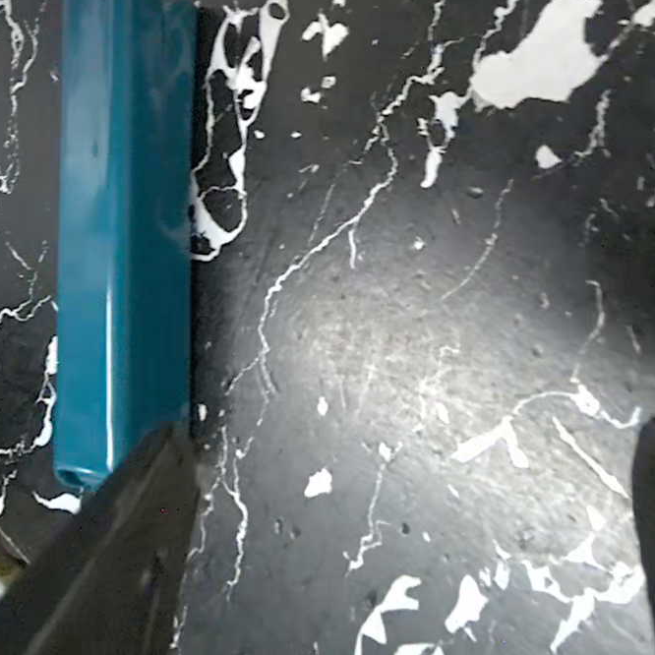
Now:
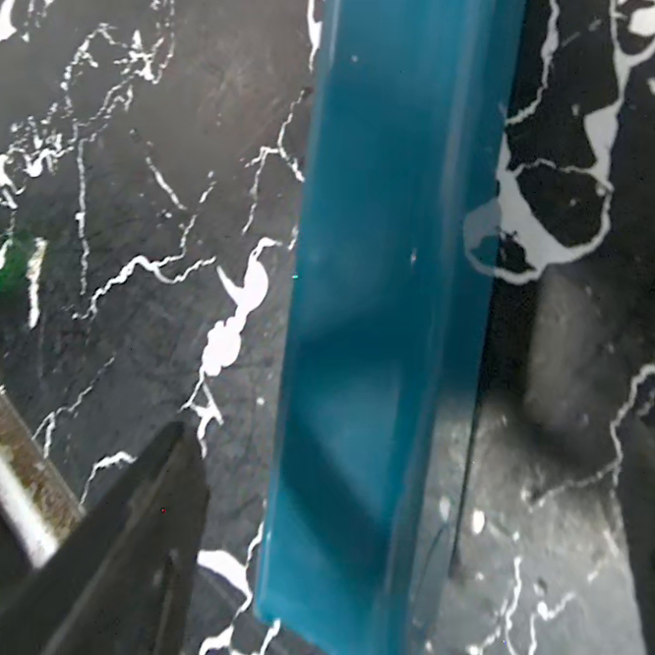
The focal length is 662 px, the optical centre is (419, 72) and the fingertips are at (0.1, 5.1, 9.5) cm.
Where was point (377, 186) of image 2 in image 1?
[94, 225]
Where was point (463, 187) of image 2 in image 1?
[164, 214]
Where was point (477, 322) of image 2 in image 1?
[186, 289]
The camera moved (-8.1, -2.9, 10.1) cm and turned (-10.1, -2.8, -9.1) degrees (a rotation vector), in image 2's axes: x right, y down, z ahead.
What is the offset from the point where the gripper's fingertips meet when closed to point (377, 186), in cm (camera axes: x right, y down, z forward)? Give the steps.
Match in image 1: (94, 225)
Lens distortion: small
Without the rotation = (94, 225) rotated by (10.1, 2.8, 9.1) degrees = (128, 56)
Parallax in x = 128 - 377 = -249 px
Pixels from centre = 128 - 419 = -291 px
Depth = (focal length · move right - pixels from centre · move ahead) / parallax = (662 · (-8.1) - (-291) · 10.1) / (-249) = (-5362.2 - (-2939.1)) / (-249) = -2423.1 / (-249) = 9.7 cm
Right of the camera = (x - centre x) · depth / focal length = (377 - 419) · 9.7 / 662 = -0.6 cm
Down from the camera = (y - centre y) · depth / focal length = (186 - 72) · 9.7 / 662 = 1.7 cm
From the fingertips = (right, down, depth) - fingertips = (-0.6, 1.7, 9.7) - (0.1, 5.1, 9.5) = (-0.7, -3.4, 0.2) cm
Between the fingers? no
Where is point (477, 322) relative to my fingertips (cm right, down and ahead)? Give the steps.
Match in image 1: (186, 289)
Lens distortion: small
Without the rotation = (186, 289) rotated by (10.1, 2.8, 9.1) degrees = (209, 129)
Parallax in x = 209 - 477 = -268 px
Pixels from centre = 209 - 419 = -210 px
Depth = (focal length · move right - pixels from centre · move ahead) / parallax = (662 · (-8.1) - (-210) · 10.1) / (-268) = (-5362.2 - (-2121)) / (-268) = -3241.2 / (-268) = 12.1 cm
Right of the camera ≈ 1.1 cm
Down from the camera ≈ 4.3 cm
From the fingertips = (right, down, depth) - fingertips = (1.1, 4.3, 12.1) - (0.1, 5.1, 9.5) = (1.0, -0.8, 2.6) cm
Between the fingers? no
